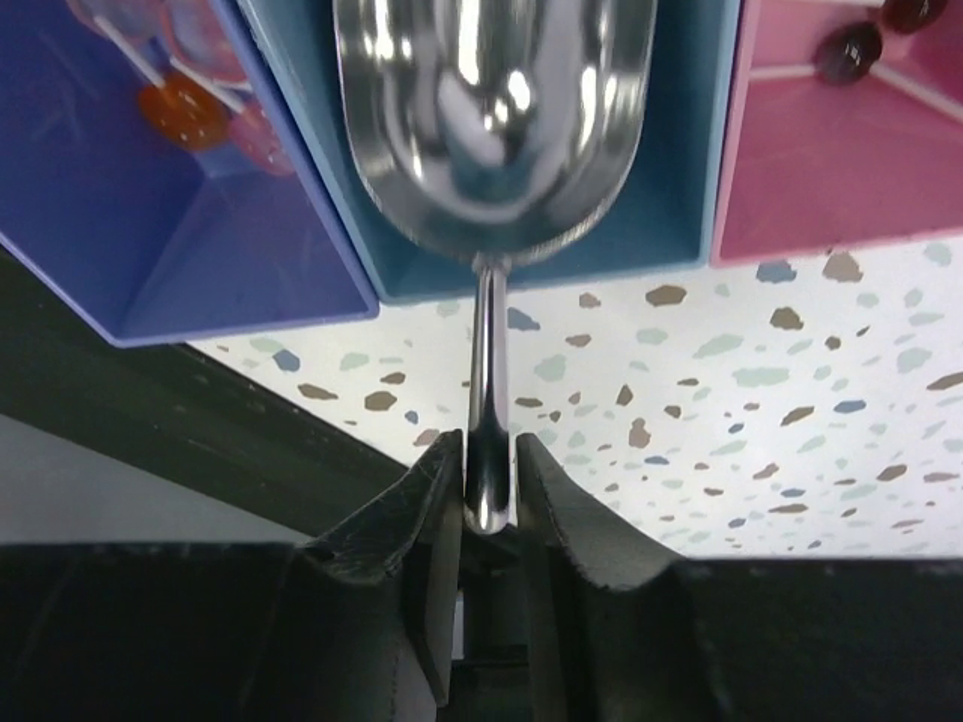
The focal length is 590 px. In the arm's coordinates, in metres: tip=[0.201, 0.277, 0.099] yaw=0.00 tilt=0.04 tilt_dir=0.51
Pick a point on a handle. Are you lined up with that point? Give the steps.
Handle: pixel (489, 447)
Spot straight below the gripper: (480, 225)
Offset right in the picture ≈ 0.000 m
Offset up in the picture ≈ 0.020 m (as if seen from straight overhead; perspective puts the point's pixel below the landing spot)
Picture right, in the arm's axes = (cos(yaw), sin(yaw)) = (cos(0.00), sin(0.00)) = (1.000, 0.000)
Picture up, in the arm's axes = (-sin(yaw), cos(yaw)) = (0.000, 1.000)
Move = offset right × picture right + offset up × picture up = 0.000 × (1.000, 0.000) + 0.020 × (0.000, 1.000) = (0.000, 0.020) m
New position = tip + move = (0.201, 0.277) + (0.000, 0.020) = (0.201, 0.297) m
Distance to move = √(0.000² + 0.020²) = 0.02000 m
Lined up (within 0.02 m)? 0.02000 ≥ 0.02, so no
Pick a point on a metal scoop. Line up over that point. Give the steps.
Metal scoop: pixel (492, 112)
Spot straight below the gripper: (480, 225)
Offset right in the picture ≈ 0.001 m
Offset up in the picture ≈ 0.077 m
Picture right, in the arm's axes = (cos(yaw), sin(yaw)) = (cos(0.00), sin(0.00)) = (1.000, 0.000)
Picture up, in the arm's axes = (-sin(yaw), cos(yaw)) = (0.000, 1.000)
Move = offset right × picture right + offset up × picture up = 0.001 × (1.000, 0.000) + 0.077 × (0.000, 1.000) = (0.001, 0.077) m
New position = tip + move = (0.201, 0.277) + (0.001, 0.077) = (0.202, 0.354) m
Distance to move = √(0.001² + 0.077²) = 0.077 m
Lined up to begin with (within 0.02 m)? 0.077 ≥ 0.02, so no
